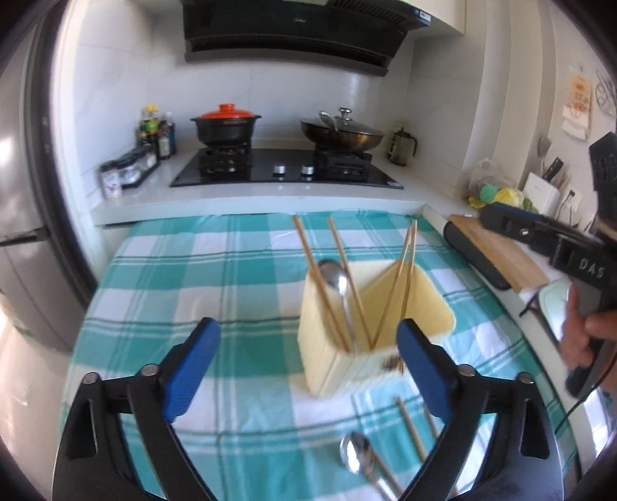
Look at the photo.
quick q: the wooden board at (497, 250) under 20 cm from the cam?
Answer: no
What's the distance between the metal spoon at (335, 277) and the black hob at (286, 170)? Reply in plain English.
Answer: I get 56.7 cm.
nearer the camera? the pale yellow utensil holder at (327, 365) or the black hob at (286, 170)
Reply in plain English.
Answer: That would be the pale yellow utensil holder.
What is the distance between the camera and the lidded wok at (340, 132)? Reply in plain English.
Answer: The depth is 67.8 cm.
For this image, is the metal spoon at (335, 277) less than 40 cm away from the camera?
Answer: yes
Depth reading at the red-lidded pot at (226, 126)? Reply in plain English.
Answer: Approximately 64.7 cm.
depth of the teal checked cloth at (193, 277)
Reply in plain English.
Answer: 40.8 cm.
